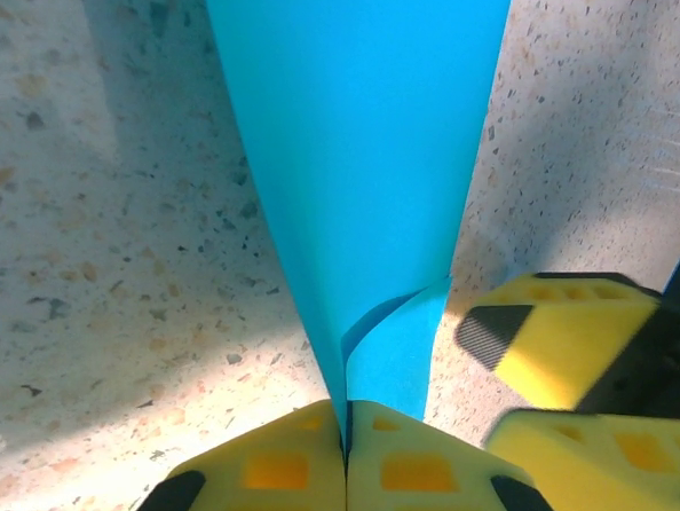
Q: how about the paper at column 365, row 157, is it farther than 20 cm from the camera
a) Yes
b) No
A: b) No
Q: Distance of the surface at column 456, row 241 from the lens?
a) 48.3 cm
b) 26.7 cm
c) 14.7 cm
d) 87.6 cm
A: c) 14.7 cm
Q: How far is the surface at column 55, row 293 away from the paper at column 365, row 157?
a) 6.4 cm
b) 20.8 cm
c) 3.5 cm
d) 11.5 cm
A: a) 6.4 cm
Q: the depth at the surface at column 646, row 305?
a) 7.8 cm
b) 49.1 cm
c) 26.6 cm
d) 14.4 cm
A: d) 14.4 cm
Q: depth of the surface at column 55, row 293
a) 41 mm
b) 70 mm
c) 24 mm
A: b) 70 mm
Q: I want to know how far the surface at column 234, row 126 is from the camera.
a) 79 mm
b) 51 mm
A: a) 79 mm
